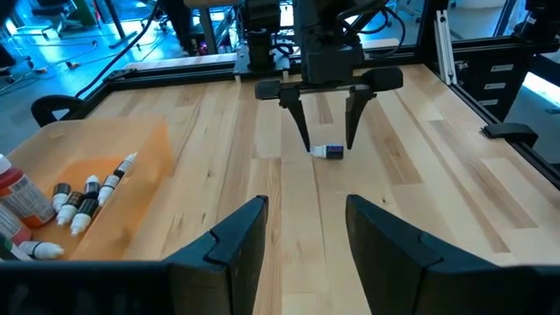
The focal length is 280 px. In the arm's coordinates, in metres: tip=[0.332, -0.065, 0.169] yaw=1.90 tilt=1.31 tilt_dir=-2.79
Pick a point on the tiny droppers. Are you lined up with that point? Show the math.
Tiny droppers: pixel (79, 197)
Going straight down, the gripper lands: below the picture
Error right in the picture ≈ -0.282 m
Error up in the picture ≈ 0.188 m
Picture right, in the arm's axes = (cos(yaw), sin(yaw)) = (cos(1.90), sin(1.90)) = (-0.323, 0.946)
Picture up, in the arm's axes = (-sin(yaw), cos(yaw)) = (-0.946, -0.323)
Move = error right · picture right + error up · picture up = -0.282 · (-0.323, 0.946) + 0.188 · (-0.946, -0.323) = (-0.087, -0.327) m
Target = tip + move = (0.332, -0.065) + (-0.087, -0.327) = (0.245, -0.392) m
Distance to move = √((-0.087)² + (-0.327)²) = 0.338 m
Lined up (within 0.02 m)? 0.338 ≥ 0.02, so no
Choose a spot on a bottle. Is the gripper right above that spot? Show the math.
Bottle: pixel (330, 150)
Going straight down, the gripper lands: below the picture
Error right in the picture ≈ 0.046 m
Error up in the picture ≈ 0.254 m
Picture right, in the arm's axes = (cos(yaw), sin(yaw)) = (cos(1.90), sin(1.90)) = (-0.323, 0.946)
Picture up, in the arm's axes = (-sin(yaw), cos(yaw)) = (-0.946, -0.323)
Move = error right · picture right + error up · picture up = 0.046 · (-0.323, 0.946) + 0.254 · (-0.946, -0.323) = (-0.255, -0.039) m
Target = tip + move = (0.332, -0.065) + (-0.255, -0.039) = (0.077, -0.104) m
Distance to move = √((-0.255)² + (-0.039)²) = 0.258 m
Lined up (within 0.02 m)? 0.258 ≥ 0.02, so no
